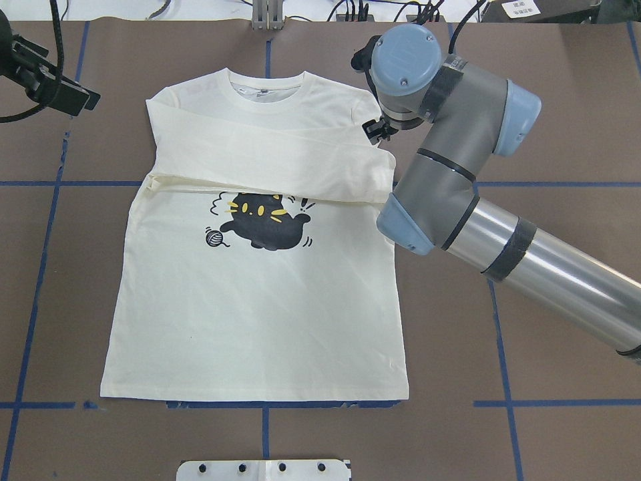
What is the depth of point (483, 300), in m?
0.821
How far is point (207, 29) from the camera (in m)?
1.031
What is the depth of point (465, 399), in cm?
76.4
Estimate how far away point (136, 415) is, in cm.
74.9
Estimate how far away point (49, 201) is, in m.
0.886
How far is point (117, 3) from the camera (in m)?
1.199
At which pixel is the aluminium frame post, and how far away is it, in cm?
(267, 15), 99.1 cm
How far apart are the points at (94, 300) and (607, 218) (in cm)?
95.6
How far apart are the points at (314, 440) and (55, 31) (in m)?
0.992
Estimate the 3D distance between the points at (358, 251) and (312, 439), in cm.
32.8
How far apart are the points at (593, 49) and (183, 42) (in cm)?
89.9
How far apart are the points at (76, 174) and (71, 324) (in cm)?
29.0
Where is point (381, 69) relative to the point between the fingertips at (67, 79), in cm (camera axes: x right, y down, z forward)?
36.2, -0.3, -2.0
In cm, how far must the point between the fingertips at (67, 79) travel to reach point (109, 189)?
36.7
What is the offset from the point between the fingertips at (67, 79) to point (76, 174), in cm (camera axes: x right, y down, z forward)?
-14.3, 6.2, 35.3
